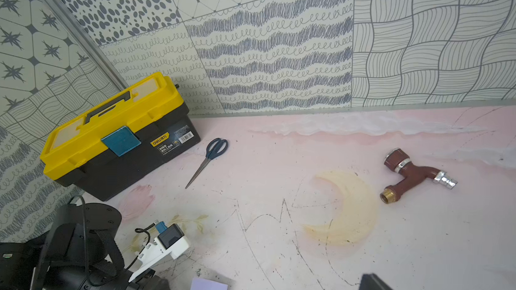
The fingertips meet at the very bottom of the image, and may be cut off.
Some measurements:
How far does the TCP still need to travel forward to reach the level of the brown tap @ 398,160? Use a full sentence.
Looking down the gripper's axis, the fingertips are behind the brown tap @ 398,160 by 28.6 centimeters.
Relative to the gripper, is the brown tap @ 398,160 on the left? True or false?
False
